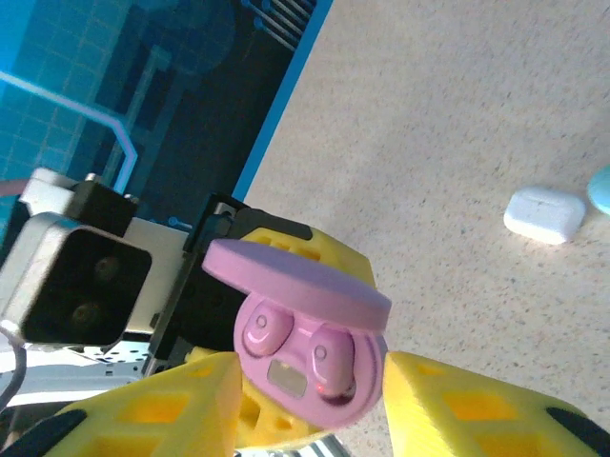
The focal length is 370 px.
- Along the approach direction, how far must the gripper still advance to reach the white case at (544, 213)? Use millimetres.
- About 228mm
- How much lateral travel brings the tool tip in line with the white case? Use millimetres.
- Right: 204mm
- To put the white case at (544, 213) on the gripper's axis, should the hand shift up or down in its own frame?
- Down
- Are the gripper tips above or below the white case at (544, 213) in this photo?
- Below
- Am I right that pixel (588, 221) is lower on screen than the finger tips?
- No
